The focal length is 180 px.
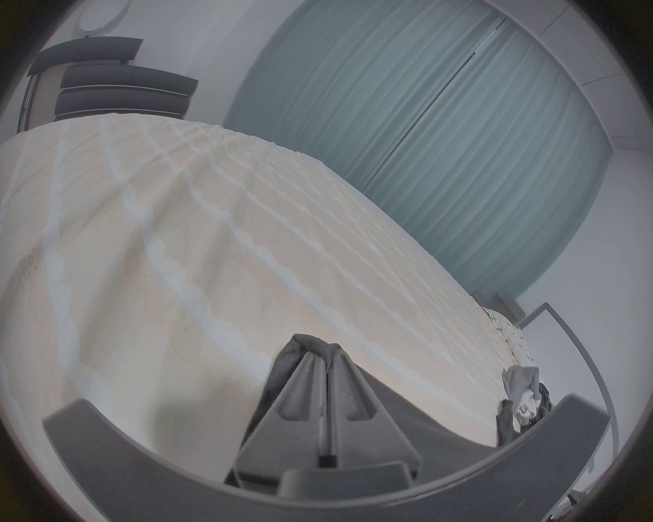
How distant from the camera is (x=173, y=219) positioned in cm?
11.8

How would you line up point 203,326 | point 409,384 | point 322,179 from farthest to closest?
point 322,179 → point 409,384 → point 203,326

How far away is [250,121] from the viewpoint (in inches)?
54.71

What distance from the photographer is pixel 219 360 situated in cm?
8.0

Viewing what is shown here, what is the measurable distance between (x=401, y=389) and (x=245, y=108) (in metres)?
2.241

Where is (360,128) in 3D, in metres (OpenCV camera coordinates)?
(0.264, -1.001, 1.131)

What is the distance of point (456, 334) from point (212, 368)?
0.438 metres

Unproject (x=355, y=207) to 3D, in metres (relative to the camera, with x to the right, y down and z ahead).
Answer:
(0.099, -0.173, 0.554)

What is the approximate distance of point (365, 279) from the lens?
24.4 centimetres

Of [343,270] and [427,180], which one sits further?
[427,180]

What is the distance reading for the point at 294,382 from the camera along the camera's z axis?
0.063 m

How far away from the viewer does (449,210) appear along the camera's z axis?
1121 millimetres

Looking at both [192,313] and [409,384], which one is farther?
[409,384]

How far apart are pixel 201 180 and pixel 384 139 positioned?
4.442ft

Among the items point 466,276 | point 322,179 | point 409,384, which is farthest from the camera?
point 466,276

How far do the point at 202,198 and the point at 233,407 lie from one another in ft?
0.614

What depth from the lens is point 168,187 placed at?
0.134 m

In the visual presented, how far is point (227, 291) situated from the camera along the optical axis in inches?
4.41

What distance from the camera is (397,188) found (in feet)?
3.949

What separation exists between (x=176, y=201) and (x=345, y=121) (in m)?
1.468

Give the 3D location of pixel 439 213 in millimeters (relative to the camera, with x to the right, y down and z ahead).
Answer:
(852, -355, 1157)

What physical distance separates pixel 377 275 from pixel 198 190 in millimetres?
271

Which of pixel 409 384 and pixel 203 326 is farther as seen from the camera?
pixel 409 384
